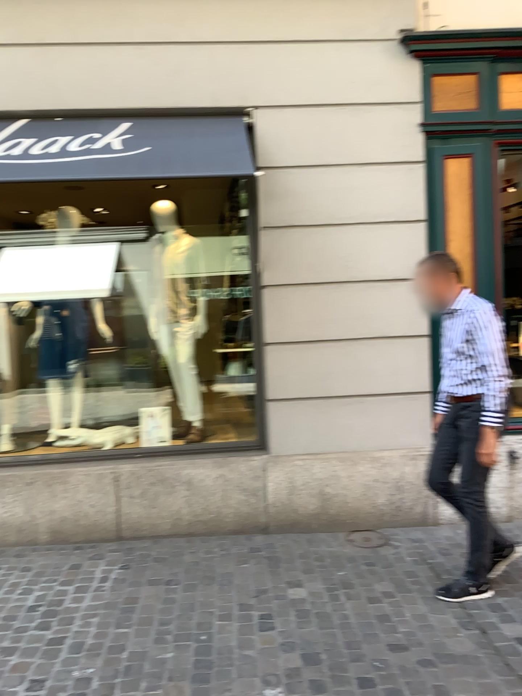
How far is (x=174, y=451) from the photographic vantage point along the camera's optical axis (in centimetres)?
411

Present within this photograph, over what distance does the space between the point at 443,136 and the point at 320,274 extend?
1.30 meters

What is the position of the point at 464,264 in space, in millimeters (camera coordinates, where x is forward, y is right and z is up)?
(4148, 1446, 586)

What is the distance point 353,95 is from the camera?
4035 millimetres

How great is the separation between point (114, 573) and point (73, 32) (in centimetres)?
349

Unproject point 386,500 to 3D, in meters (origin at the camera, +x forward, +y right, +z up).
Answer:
(4.16, 0.89, -1.10)

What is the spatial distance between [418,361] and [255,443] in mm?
1311

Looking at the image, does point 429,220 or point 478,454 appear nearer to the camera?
point 478,454

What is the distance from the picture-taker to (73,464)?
4.03m

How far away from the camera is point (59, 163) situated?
11.2ft

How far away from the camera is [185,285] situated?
14.9 feet

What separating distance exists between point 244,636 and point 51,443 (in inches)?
91.1

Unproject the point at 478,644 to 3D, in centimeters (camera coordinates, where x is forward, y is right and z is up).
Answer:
(273, 102, -140)

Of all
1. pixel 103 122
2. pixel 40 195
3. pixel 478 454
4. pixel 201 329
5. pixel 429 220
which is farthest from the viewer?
pixel 40 195

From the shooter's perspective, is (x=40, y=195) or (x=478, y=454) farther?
(x=40, y=195)

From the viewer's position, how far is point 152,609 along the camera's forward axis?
10.2ft

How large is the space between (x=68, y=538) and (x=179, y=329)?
1.69 m

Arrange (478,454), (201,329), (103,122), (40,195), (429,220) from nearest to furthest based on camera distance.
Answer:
1. (478,454)
2. (103,122)
3. (429,220)
4. (201,329)
5. (40,195)

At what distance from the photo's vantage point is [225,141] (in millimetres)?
3729

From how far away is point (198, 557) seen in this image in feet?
12.2

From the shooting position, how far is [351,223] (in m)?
4.08

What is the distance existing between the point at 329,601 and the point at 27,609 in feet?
5.31

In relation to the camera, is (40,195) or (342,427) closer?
(342,427)
